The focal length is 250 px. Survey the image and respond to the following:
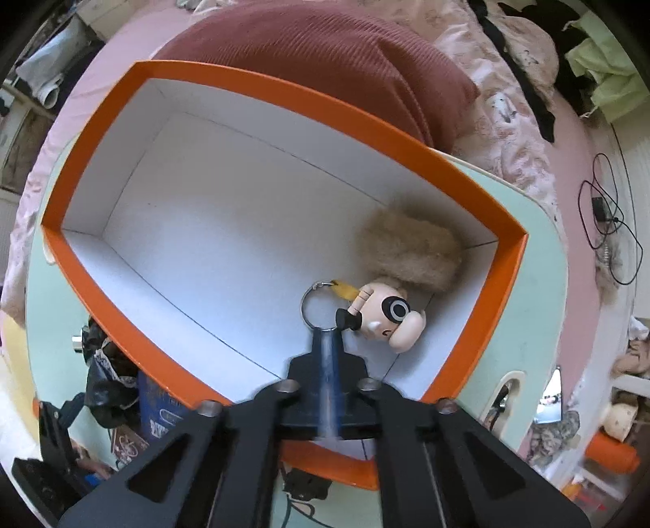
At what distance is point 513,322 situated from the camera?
0.423ft

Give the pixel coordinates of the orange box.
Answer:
(97, 293)

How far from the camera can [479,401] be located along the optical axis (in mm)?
124

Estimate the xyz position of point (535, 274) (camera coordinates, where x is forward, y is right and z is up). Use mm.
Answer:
(132, 152, -3)

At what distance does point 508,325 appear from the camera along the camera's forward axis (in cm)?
12.9

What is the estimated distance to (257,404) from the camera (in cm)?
6.7

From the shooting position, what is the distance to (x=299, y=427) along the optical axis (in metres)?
0.06

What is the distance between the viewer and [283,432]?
6.4cm

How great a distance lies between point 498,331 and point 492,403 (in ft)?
0.17

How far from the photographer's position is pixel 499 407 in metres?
0.13

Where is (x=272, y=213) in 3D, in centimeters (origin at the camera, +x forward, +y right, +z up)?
(13.9, -3.0, 3.3)

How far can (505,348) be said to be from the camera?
12.7cm
